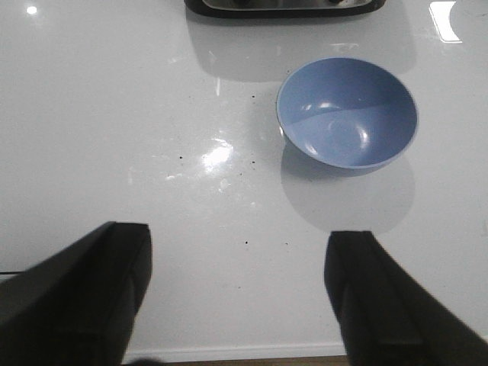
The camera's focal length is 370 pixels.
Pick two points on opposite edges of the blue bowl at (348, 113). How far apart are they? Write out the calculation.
Actual size ≈ 13.2 cm
Opposite edges: (284, 81), (409, 143)
Size in the image = sqrt((409 - 284)^2 + (143 - 81)^2) = 140 px
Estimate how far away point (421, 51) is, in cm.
46.9
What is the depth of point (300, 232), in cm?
35.7
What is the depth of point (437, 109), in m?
0.43
